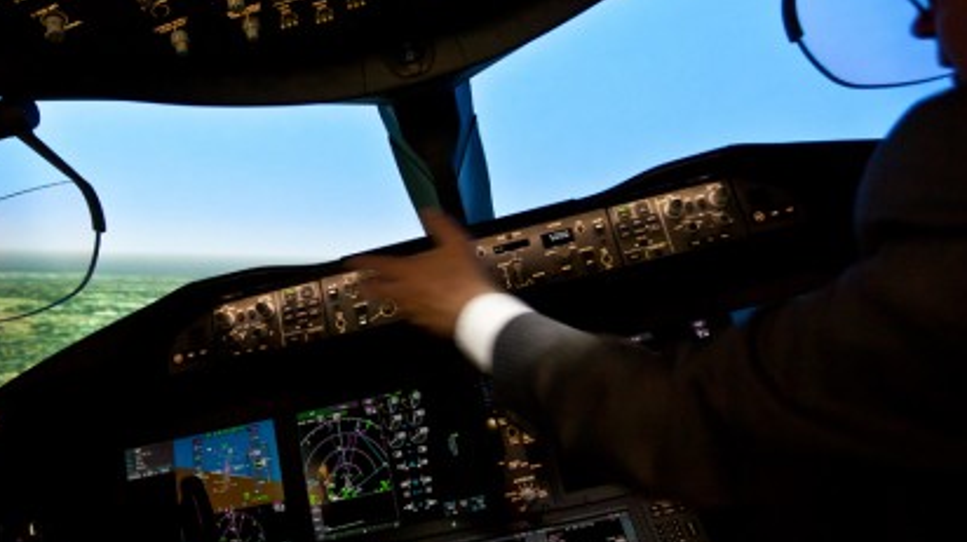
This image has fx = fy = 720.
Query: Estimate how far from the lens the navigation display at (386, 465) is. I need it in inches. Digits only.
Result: 44.9
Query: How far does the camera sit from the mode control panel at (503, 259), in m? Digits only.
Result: 1.088
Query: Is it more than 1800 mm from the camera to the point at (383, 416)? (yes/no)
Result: no
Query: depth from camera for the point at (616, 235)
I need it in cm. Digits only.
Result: 106.8
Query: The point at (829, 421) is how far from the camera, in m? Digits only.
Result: 0.489
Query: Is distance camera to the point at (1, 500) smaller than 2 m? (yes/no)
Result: yes
